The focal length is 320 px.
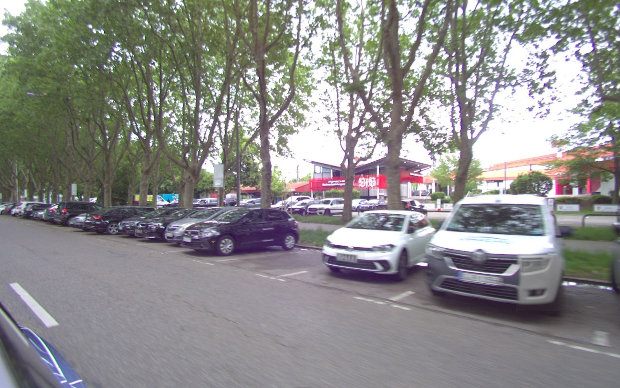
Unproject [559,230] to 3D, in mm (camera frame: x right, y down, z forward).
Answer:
(4472, 634, 5667)

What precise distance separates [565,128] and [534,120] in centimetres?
1282

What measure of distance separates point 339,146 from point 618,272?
1497 centimetres

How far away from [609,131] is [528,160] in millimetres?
38991

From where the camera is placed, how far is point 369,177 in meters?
45.2

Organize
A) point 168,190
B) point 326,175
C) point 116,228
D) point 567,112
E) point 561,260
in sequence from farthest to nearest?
point 168,190 > point 326,175 > point 567,112 > point 116,228 > point 561,260

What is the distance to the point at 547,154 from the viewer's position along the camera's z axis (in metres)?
61.6

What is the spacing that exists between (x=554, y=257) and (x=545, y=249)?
15cm

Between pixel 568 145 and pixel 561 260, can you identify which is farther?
pixel 568 145

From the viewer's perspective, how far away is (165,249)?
10961 mm

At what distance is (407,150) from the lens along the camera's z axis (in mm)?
21065

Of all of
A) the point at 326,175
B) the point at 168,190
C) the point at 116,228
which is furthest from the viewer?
the point at 168,190

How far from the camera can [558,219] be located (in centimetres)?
581

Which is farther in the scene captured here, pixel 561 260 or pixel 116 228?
pixel 116 228

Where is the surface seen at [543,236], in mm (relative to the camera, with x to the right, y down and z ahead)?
(3404, 600, 4602)

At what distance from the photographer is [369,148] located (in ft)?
77.3

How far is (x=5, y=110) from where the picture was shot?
34027 mm

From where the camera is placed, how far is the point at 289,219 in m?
11.5

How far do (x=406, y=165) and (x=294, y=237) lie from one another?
4324 centimetres

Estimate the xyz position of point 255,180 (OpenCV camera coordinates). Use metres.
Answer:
(-9.45, -2.33, 61.76)

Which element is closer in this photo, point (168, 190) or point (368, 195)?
point (368, 195)

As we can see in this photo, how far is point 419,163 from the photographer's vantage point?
169 ft

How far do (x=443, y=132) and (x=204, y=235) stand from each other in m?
20.9
